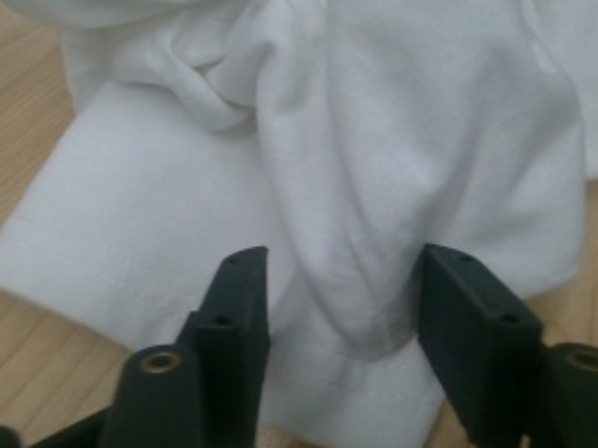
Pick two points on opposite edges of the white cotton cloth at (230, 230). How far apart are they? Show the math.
Actual size ≈ 14.3 cm
Edge pixels: (3, 230), (581, 230)
Size in the image = 581 − 3 = 578 px
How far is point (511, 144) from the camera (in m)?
0.094
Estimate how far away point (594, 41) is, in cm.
12.6
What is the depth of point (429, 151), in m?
0.090
